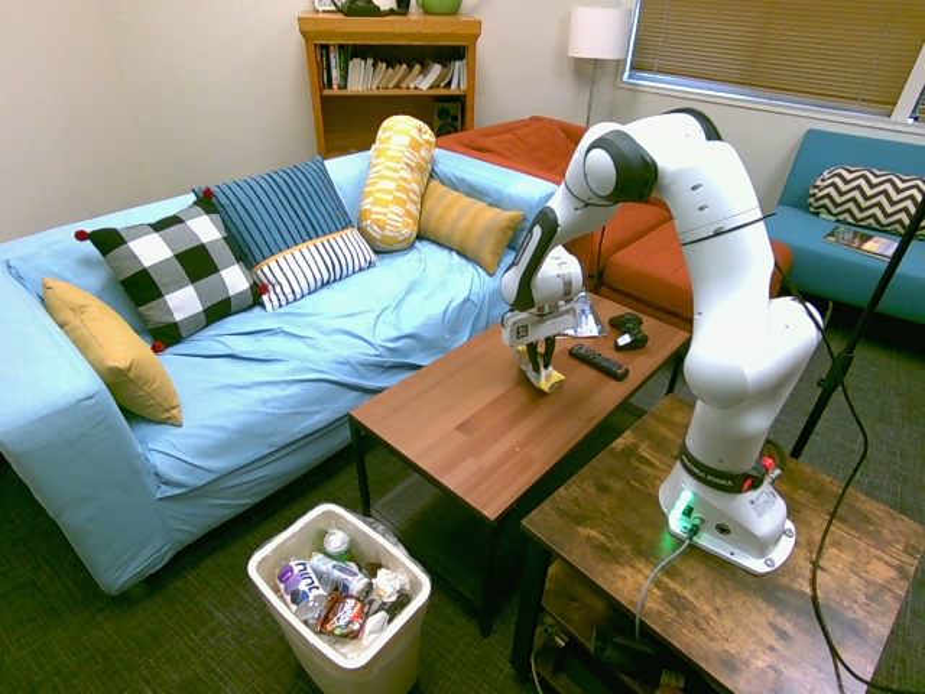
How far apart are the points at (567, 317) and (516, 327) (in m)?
0.14
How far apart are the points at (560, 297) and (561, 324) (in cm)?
19.3
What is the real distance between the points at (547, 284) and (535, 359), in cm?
27.4
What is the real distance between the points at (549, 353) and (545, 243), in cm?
41.0
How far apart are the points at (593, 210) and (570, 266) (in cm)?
20.2
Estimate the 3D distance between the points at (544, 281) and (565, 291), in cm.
5.7
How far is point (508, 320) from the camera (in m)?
1.30
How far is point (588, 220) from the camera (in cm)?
99.9
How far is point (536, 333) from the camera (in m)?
1.34
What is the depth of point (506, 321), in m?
1.30
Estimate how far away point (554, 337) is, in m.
1.38
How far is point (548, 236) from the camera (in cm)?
103.2
